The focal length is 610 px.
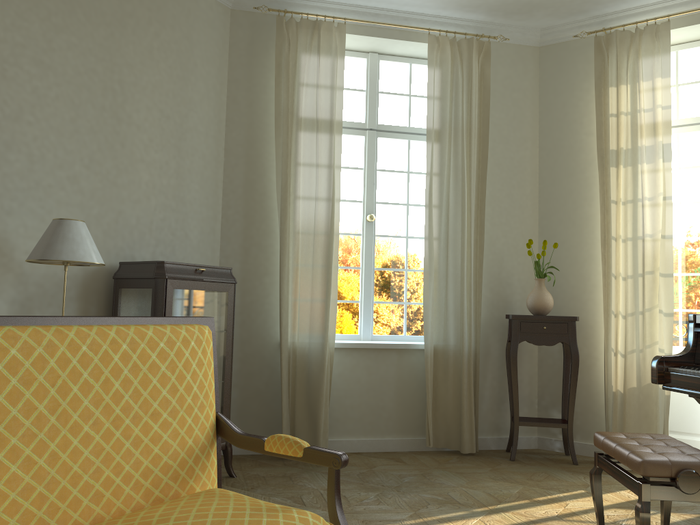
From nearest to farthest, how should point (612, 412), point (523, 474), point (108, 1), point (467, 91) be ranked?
point (108, 1)
point (523, 474)
point (612, 412)
point (467, 91)

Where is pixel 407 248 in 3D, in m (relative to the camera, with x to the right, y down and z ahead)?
(0.50, -0.12, 5.33)

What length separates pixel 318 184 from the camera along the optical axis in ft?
15.3

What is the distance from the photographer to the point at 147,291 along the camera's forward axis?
3.62m

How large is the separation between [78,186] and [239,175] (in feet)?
4.38

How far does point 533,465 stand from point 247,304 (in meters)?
2.48

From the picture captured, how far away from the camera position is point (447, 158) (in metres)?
4.96

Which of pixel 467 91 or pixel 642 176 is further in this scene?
pixel 467 91

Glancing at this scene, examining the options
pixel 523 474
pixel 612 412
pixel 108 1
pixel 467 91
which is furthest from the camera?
pixel 467 91

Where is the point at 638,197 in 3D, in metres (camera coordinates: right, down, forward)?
(2.22, -0.50, 4.68)

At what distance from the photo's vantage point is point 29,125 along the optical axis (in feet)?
11.4

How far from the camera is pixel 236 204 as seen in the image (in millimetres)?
4748

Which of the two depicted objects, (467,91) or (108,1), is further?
(467,91)

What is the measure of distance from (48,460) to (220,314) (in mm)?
2421

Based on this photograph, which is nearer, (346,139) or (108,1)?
(108,1)

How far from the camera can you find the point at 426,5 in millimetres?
4915

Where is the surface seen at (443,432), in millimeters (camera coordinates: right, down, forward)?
(748, 1362, 4860)

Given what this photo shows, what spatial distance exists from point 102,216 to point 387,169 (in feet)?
8.14

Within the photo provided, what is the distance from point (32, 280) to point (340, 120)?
2.50m

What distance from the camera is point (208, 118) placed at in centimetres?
462

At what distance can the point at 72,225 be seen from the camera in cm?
311

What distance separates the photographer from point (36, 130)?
138 inches

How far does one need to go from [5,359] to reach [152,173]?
9.45 feet
